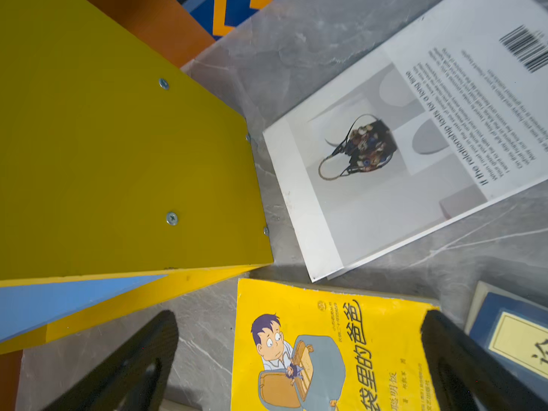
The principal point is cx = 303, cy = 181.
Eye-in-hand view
1. Measured from the camera, what are the coordinates of the barcode along x forward, y right, z down? Please use meters.
0.193, 0.182, -0.088
2. Please provide the camera-relative position of the yellow cartoon book as an (x, y, z) triple in meters, using the convention x forward, y right, z down.
0.236, 0.030, 0.152
